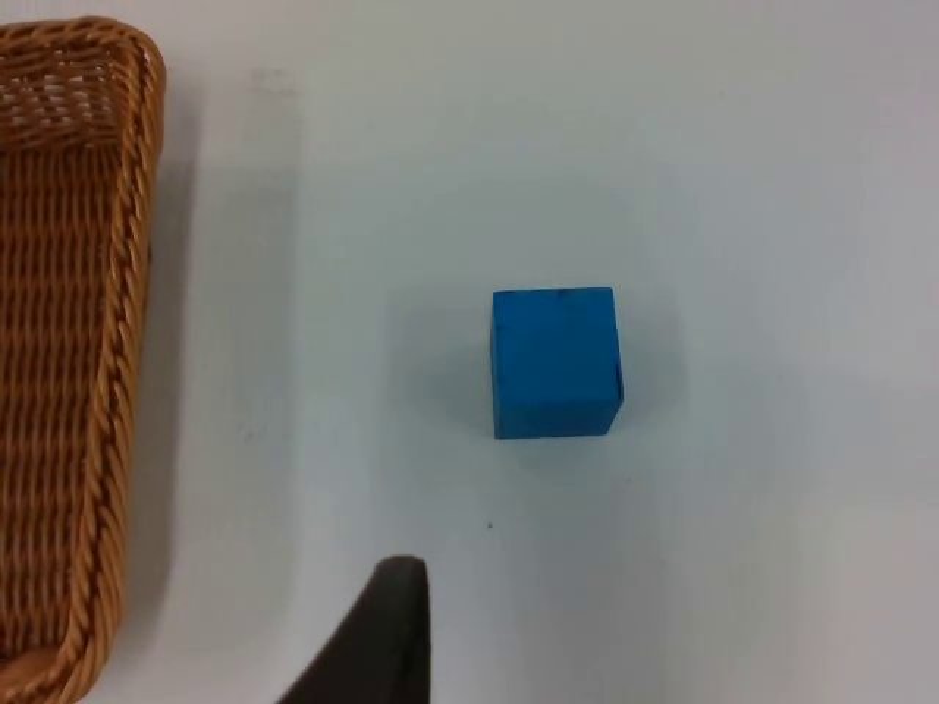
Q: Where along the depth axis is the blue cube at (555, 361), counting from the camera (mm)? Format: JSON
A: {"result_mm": 352}
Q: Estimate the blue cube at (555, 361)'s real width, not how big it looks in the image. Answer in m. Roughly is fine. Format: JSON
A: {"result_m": 0.05}
